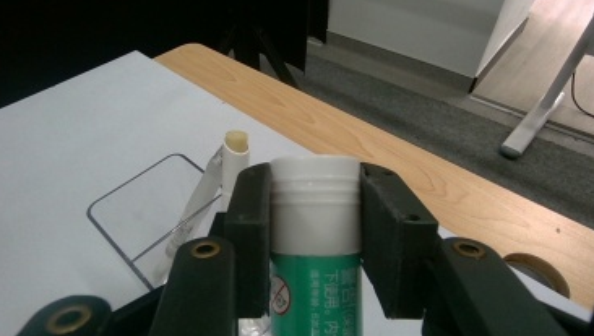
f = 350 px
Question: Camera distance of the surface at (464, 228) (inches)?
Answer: 12.5 inches.

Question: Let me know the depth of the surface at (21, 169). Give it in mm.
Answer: It's 338 millimetres away.

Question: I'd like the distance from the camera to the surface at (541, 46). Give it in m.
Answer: Roughly 1.793 metres from the viewpoint.

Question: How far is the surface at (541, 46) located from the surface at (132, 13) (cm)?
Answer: It comes to 186.8 centimetres.

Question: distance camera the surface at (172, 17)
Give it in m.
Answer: I'd estimate 1.143 metres.

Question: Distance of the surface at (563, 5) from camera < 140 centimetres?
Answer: No.

